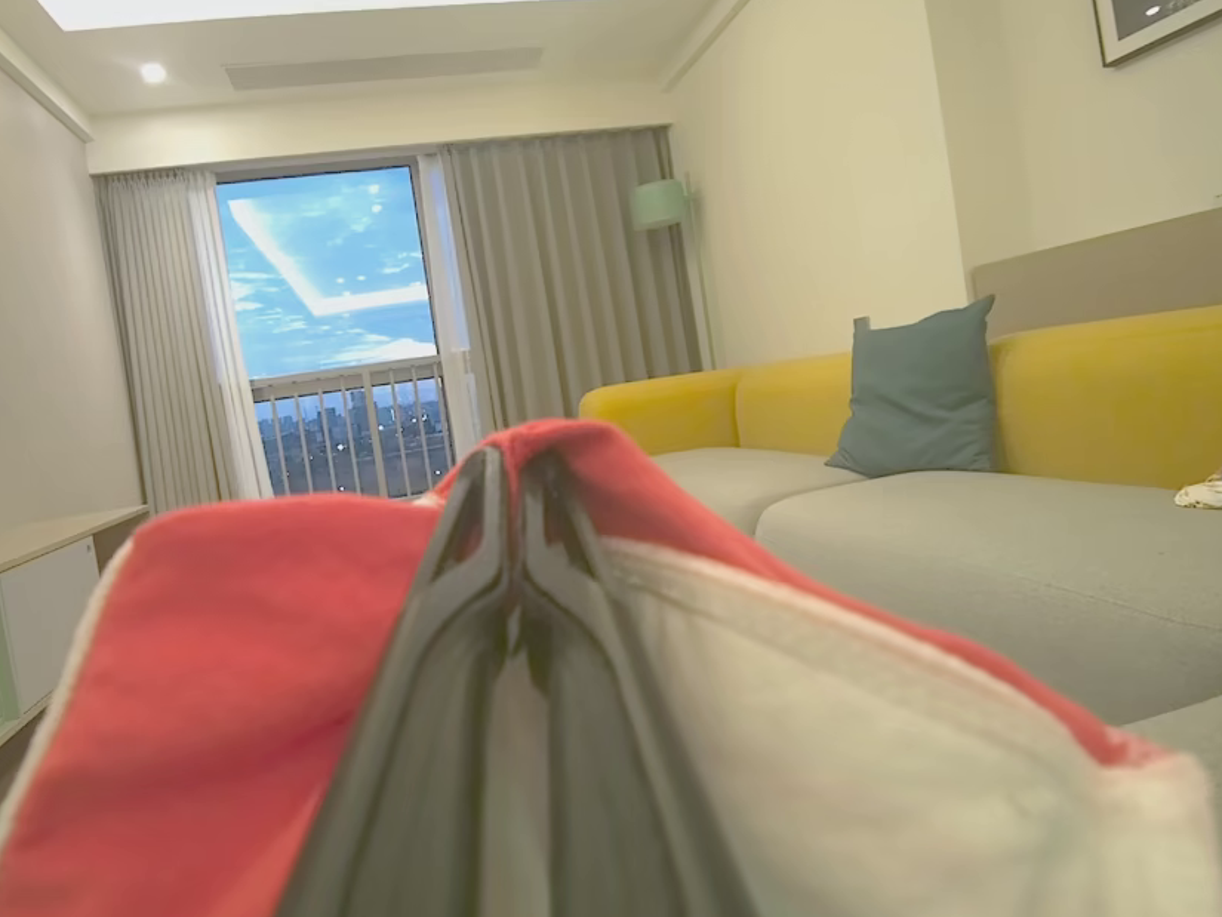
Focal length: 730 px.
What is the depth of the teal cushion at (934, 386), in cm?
182.8
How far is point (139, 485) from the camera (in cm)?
341.8
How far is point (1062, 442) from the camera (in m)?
1.53
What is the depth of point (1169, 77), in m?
1.75
